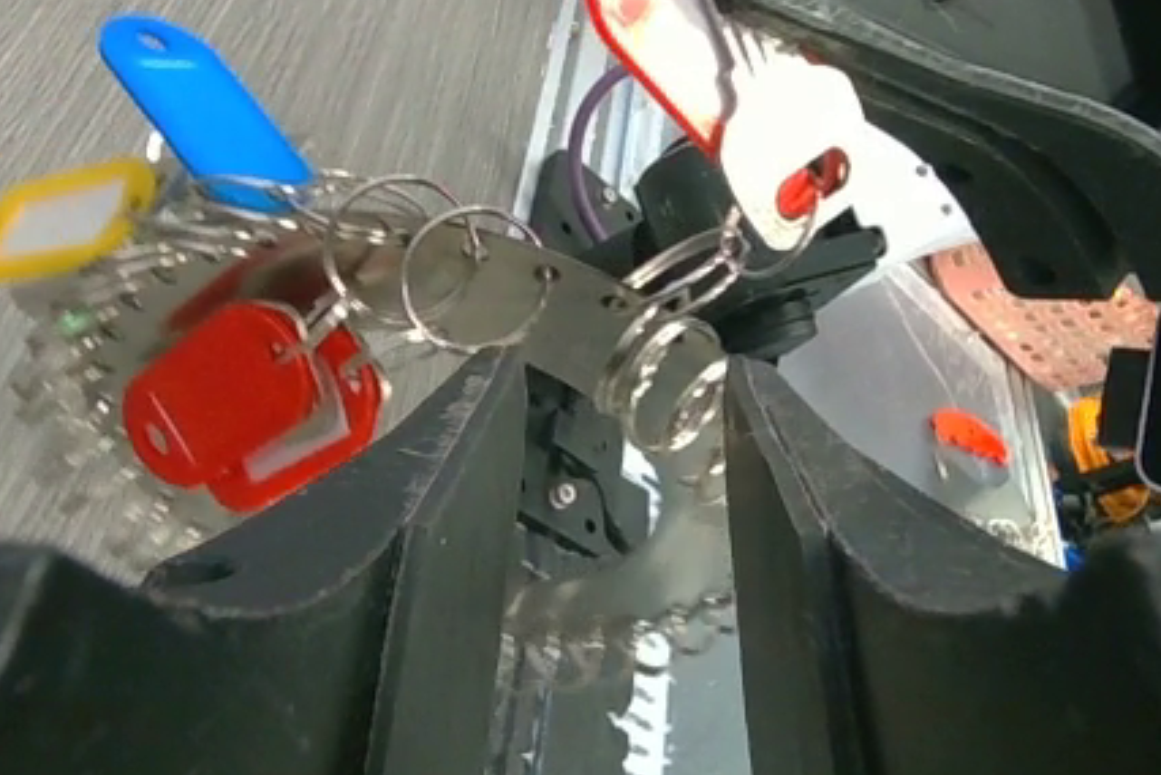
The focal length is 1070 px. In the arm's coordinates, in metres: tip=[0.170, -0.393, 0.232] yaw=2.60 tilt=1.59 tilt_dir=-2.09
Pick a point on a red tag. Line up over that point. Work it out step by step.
Red tag: at (256, 392)
Going straight down, the gripper lands at: (1, 708)
Offset right in the picture: about -0.024 m (measured parallel to the ground, though from here the point appears right of the landing spot)
Offset up in the picture: about 0.012 m
Picture right, in the arm's axes = (cos(yaw), sin(yaw)) = (cos(2.60), sin(2.60)) = (-0.857, 0.516)
Picture up, in the arm's axes = (-sin(yaw), cos(yaw)) = (-0.516, -0.857)
Move = offset right * picture right + offset up * picture up = -0.024 * (-0.857, 0.516) + 0.012 * (-0.516, -0.857) = (0.014, -0.023) m
Goal = tip + move = (0.170, -0.393) + (0.014, -0.023) = (0.184, -0.416) m
Length of the move = sqrt(0.014^2 + (-0.023)^2) = 0.027 m
Lined up to begin with (within 0.02 m)? 0.027 >= 0.02, so no
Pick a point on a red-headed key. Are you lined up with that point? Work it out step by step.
Red-headed key: at (675, 31)
Going straight down, the gripper lands at: (1, 708)
Offset right in the picture: about -0.025 m (measured parallel to the ground, though from here the point appears right of the landing spot)
Offset up in the picture: about 0.022 m
Picture right, in the arm's axes = (cos(yaw), sin(yaw)) = (cos(2.60), sin(2.60)) = (-0.857, 0.516)
Picture up, in the arm's axes = (-sin(yaw), cos(yaw)) = (-0.516, -0.857)
Move = offset right * picture right + offset up * picture up = -0.025 * (-0.857, 0.516) + 0.022 * (-0.516, -0.857) = (0.010, -0.032) m
Goal = tip + move = (0.170, -0.393) + (0.010, -0.032) = (0.180, -0.425) m
Length of the move = sqrt(0.010^2 + (-0.032)^2) = 0.034 m
Lined up (within 0.02 m)? 0.034 >= 0.02, so no
